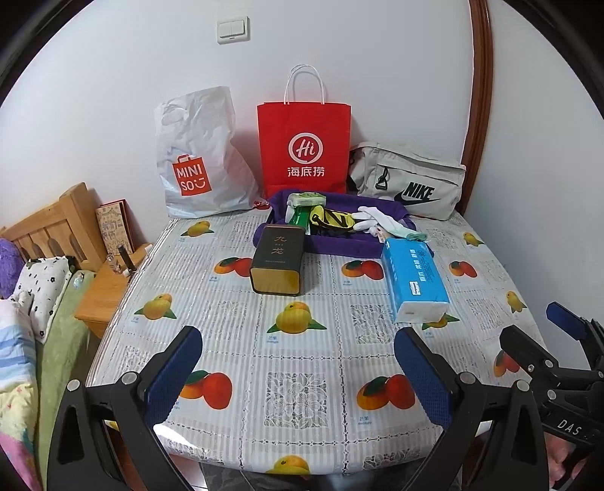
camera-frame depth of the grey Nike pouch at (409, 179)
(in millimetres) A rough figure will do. 535 mm
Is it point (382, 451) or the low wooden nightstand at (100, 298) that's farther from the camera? The low wooden nightstand at (100, 298)
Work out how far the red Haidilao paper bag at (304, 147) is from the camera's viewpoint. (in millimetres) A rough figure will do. 528 mm
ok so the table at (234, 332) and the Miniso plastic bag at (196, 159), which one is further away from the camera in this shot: The Miniso plastic bag
